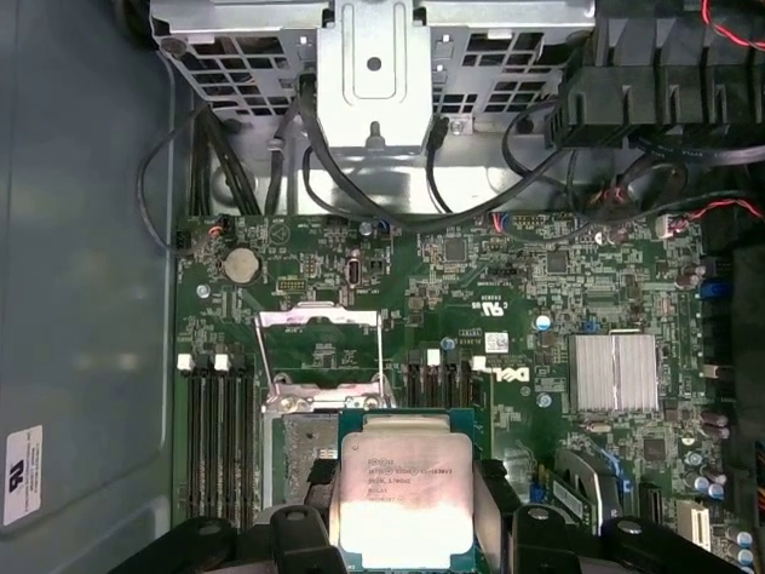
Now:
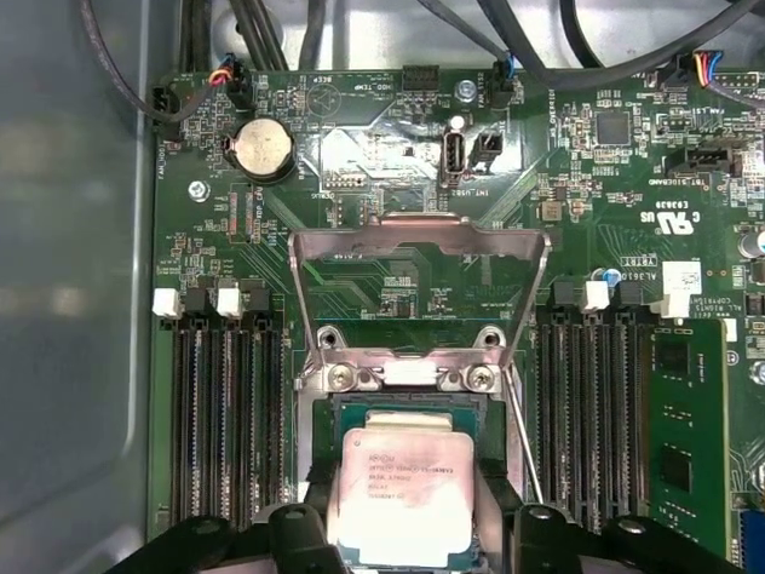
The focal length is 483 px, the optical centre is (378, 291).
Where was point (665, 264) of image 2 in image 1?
[486, 334]
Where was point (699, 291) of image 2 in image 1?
[506, 350]
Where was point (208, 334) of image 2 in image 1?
[209, 379]
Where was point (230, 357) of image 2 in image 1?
[222, 393]
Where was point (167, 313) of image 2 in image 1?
[185, 368]
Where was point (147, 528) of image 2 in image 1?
[172, 497]
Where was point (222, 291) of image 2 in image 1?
[217, 356]
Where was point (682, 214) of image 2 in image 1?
[496, 304]
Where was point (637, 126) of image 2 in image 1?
[470, 249]
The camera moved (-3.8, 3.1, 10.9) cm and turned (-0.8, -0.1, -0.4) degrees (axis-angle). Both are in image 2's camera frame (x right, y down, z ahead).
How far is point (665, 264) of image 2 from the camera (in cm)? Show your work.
Match in image 1: (486, 334)
Lens distortion: small
Without the rotation = (486, 334) rotated by (0.8, 0.1, 0.4) degrees = (486, 328)
Disparity in x = 486 − 665 = -179 px
Pixels from centre = 486 − 378 = 108 px
Depth = (focal length × move right − pixels from centre × move ahead) ÷ disparity = (483 × (-3.8) − 108 × 10.9) ÷ (-179) = (-1835.4 − 1177.2) ÷ (-179) = -3012.6 ÷ (-179) = 16.8 cm
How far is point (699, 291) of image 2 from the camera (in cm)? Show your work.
Match in image 1: (506, 350)
Lens distortion: small
Without the rotation = (506, 350) rotated by (0.8, 0.1, 0.4) degrees = (506, 344)
Disparity in x = 506 − 699 = -193 px
Pixels from centre = 506 − 378 = 128 px
Depth = (focal length × move right − pixels from centre × move ahead) ÷ disparity = (483 × (-3.8) − 128 × 10.9) ÷ (-193) = (-1835.4 − 1395.2) ÷ (-193) = -3230.6 ÷ (-193) = 16.7 cm
